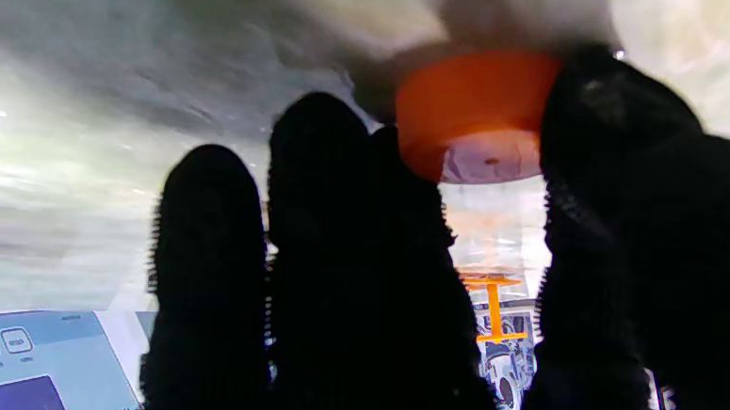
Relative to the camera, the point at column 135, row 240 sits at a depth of 22.0 cm.
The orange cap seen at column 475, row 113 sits 8.4 cm from the camera.
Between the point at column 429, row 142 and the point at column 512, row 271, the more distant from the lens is the point at column 512, row 271.
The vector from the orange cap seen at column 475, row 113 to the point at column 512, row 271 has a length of 32.3 cm.
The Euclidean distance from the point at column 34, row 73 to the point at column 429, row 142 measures 6.3 cm.
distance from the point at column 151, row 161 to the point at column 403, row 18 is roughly 8.0 cm
